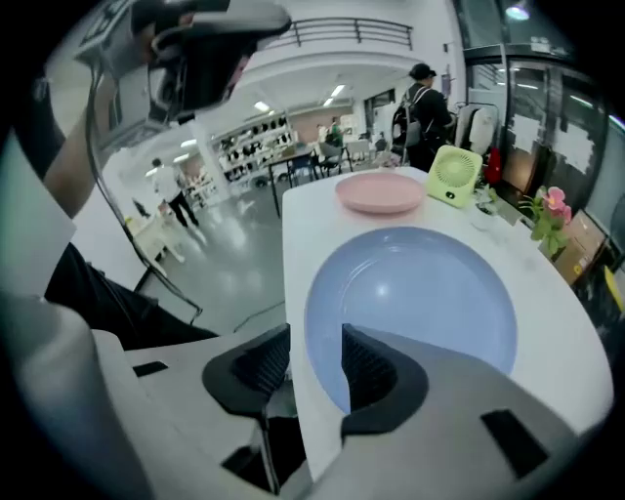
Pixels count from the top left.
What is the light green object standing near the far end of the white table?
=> A small fan
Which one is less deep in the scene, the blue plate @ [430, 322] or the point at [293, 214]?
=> blue plate @ [430, 322]
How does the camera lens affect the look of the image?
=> It is a wide fisheye view, with curved lines and dark corners.
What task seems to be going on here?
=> A gripper seems to be handling or about to pick up tableware on a white table.
